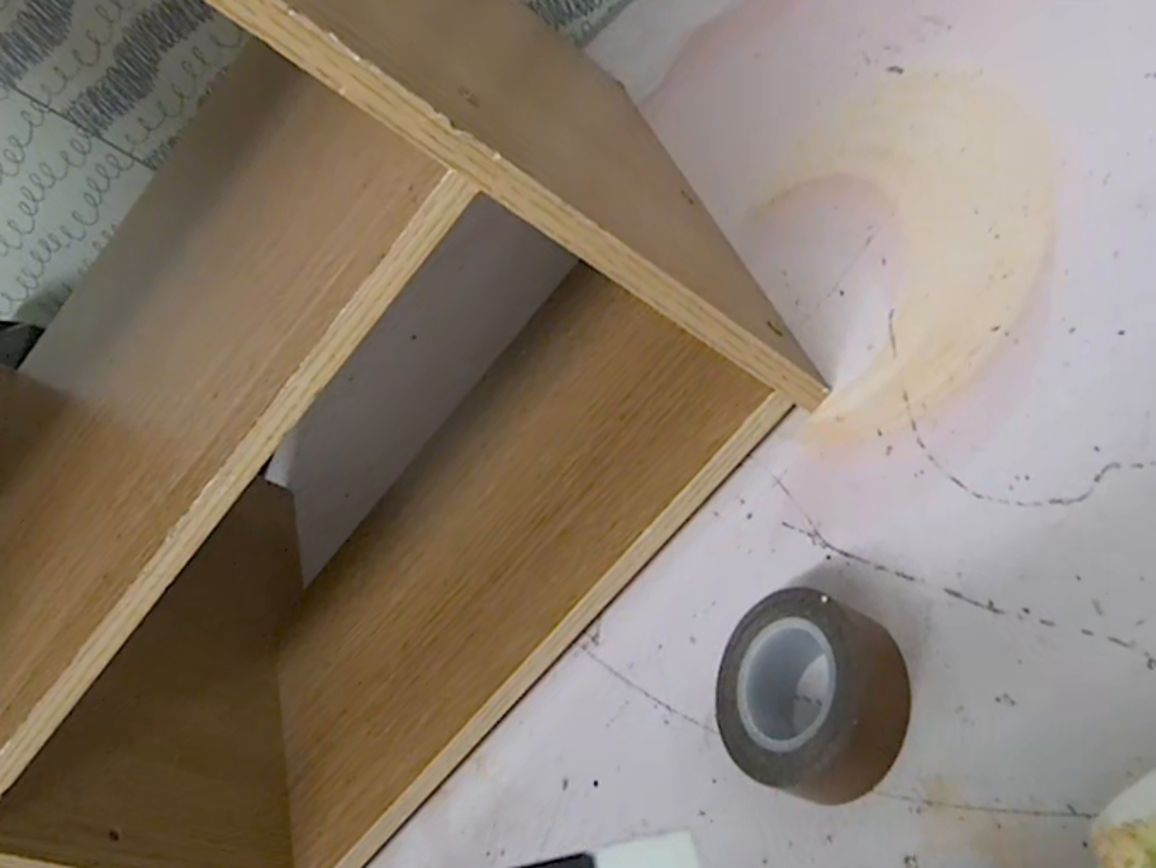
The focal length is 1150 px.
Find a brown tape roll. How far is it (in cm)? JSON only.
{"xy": [817, 692], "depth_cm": 34.6}
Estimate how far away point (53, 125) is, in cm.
73.4
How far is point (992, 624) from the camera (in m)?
0.341
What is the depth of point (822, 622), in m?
0.353
